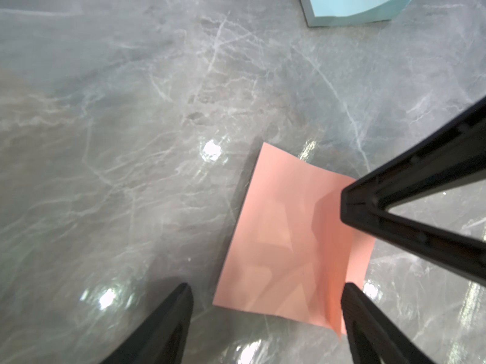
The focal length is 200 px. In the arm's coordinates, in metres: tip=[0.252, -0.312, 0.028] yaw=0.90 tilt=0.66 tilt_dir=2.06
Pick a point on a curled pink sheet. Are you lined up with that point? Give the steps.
Curled pink sheet: pixel (296, 253)
Where the gripper would land if lowered vertically: (261, 284)
Gap right in the image: about 0.019 m
Gap up in the image: about 0.013 m
Image right, in the arm's axes = (cos(yaw), sin(yaw)) = (cos(0.90), sin(0.90)) = (0.622, 0.783)
Image up, in the arm's axes = (-sin(yaw), cos(yaw)) = (-0.783, 0.622)
Move = gap right * image right + gap up * image up = 0.019 * (0.622, 0.783) + 0.013 * (-0.783, 0.622) = (0.002, 0.023) m
Target = tip + move = (0.252, -0.312) + (0.002, 0.023) = (0.254, -0.289) m
Distance to move = sqrt(0.002^2 + 0.023^2) = 0.023 m
Lined up (within 0.02 m)? 0.023 >= 0.02, so no
